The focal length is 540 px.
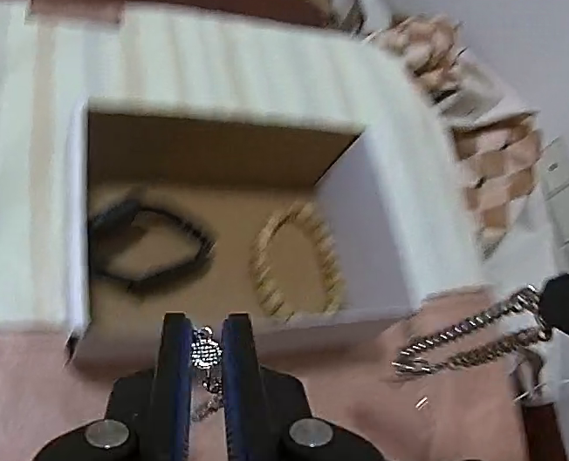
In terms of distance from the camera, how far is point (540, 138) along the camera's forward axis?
82.2 cm

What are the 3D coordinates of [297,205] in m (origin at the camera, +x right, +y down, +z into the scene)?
(0.009, -0.017, 0.364)

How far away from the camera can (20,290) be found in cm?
26.3

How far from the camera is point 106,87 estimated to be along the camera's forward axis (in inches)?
13.61

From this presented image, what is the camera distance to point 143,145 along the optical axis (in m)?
0.294

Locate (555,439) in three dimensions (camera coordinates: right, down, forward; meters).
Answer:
(0.527, 0.400, 0.873)

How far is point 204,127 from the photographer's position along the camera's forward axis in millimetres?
294

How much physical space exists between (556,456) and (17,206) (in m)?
1.005

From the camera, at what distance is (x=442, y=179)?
17.84 inches

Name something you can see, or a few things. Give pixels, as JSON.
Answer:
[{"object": "silver chain", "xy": [473, 338]}, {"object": "gold beaded bracelet", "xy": [298, 260]}, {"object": "black bracelet", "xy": [150, 251]}, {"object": "open white cardboard box", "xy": [314, 333]}, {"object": "silver necklace pendant", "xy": [204, 353]}]

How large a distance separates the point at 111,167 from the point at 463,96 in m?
0.753

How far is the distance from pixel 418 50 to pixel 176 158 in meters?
0.608

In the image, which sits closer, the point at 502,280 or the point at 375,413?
the point at 375,413

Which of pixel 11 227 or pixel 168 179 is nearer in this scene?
pixel 11 227

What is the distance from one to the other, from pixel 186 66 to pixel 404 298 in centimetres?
23.4

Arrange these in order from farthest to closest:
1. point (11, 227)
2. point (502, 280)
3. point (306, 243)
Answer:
point (502, 280), point (306, 243), point (11, 227)

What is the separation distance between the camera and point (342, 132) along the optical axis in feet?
1.075

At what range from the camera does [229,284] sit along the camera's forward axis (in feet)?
1.054
